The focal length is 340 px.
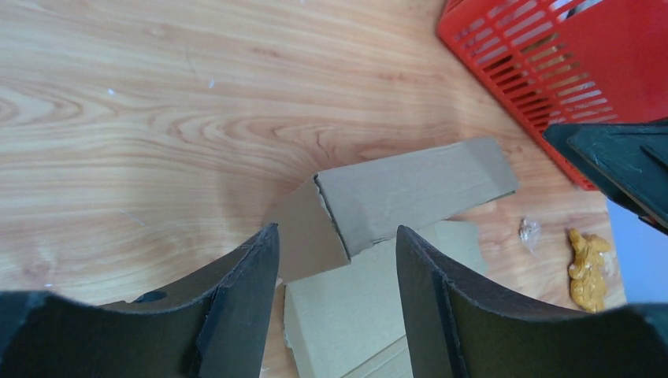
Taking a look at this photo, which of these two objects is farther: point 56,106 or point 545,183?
point 545,183

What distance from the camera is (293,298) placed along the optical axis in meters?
0.26

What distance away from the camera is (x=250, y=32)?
0.905ft

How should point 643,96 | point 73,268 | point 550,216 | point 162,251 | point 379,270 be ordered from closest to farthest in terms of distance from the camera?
point 73,268
point 162,251
point 379,270
point 643,96
point 550,216

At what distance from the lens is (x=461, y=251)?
374mm

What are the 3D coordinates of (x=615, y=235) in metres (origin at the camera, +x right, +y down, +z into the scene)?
(0.518, 0.081, 0.633)

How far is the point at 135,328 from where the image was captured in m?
0.04

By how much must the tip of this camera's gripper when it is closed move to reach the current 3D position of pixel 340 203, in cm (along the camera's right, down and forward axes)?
(0.2, -1.1, 3.8)

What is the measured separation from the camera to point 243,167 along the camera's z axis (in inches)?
10.05

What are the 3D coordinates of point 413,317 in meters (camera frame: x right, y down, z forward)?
(0.024, 0.041, 0.111)

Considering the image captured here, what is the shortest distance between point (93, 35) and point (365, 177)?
0.20 metres

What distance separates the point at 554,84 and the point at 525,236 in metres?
0.19

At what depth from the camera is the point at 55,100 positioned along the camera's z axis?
0.20 metres

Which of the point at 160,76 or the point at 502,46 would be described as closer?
the point at 160,76

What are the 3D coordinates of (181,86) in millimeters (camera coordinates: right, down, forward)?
(-112, -75, 240)

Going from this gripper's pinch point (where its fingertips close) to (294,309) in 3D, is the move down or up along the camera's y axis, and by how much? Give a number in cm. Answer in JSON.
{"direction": "down", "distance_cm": 7.3}

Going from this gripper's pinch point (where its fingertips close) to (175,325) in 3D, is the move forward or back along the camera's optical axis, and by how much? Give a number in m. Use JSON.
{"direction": "back", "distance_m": 0.095}

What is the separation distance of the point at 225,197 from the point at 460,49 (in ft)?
1.06

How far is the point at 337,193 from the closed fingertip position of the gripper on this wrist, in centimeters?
4.2

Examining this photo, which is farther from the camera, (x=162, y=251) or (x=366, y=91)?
(x=366, y=91)

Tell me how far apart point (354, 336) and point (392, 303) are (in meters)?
0.05

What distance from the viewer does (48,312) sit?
3.4 centimetres

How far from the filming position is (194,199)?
0.23 meters

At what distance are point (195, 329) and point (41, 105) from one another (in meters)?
0.21

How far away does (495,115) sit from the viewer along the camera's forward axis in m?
0.46

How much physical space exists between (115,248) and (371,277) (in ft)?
0.64

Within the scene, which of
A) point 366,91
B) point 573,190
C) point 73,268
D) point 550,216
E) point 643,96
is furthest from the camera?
point 573,190
